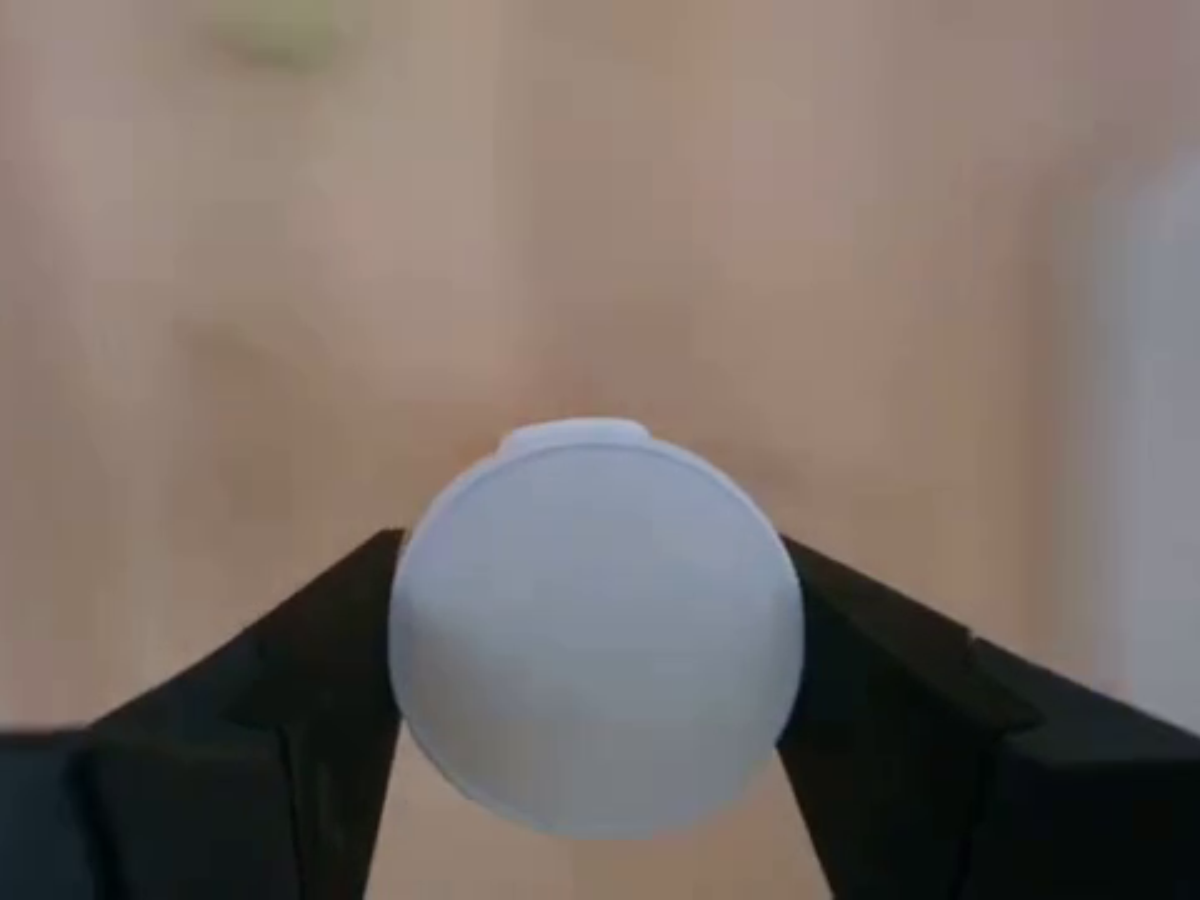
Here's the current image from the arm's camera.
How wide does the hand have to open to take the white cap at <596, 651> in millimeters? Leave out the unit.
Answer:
45
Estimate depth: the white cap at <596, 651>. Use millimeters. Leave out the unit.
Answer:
85
